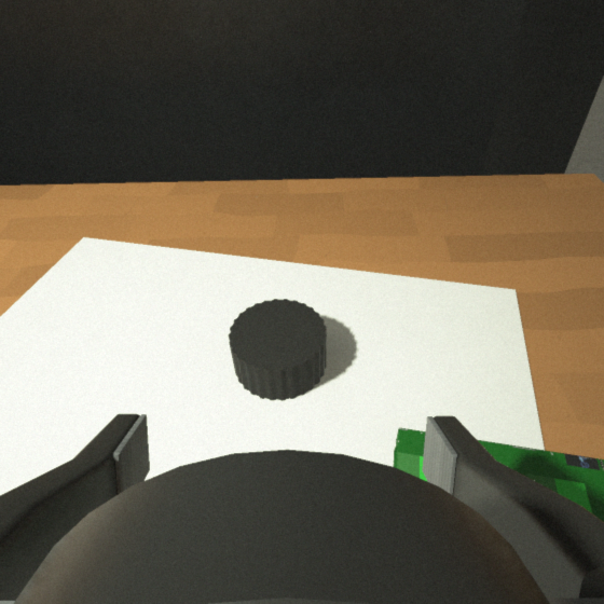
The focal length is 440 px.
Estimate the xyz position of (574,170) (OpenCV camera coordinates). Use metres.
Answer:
(1.193, -0.574, 1.926)

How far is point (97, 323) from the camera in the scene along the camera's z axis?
280 mm

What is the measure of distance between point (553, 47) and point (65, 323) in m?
1.467

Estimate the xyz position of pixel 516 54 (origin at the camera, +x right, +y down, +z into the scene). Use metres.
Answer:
(0.692, -0.800, 1.421)

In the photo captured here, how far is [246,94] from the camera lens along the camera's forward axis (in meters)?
0.637

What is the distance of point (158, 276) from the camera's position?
314mm

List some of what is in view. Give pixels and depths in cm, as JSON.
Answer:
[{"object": "cap", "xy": [278, 348], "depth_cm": 22.6}]

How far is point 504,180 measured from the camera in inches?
15.94

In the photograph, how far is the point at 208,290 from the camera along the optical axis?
0.301 meters

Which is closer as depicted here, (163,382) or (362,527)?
(362,527)

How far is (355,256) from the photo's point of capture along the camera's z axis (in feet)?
1.071

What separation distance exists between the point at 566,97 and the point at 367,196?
4.236 feet

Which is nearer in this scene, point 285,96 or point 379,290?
point 379,290

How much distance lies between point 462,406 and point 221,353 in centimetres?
13.6

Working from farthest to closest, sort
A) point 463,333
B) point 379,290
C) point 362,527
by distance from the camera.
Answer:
point 379,290
point 463,333
point 362,527

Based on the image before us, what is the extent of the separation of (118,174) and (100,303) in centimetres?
50.8

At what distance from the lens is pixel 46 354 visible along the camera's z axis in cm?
26.2

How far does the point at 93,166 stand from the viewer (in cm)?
71.6
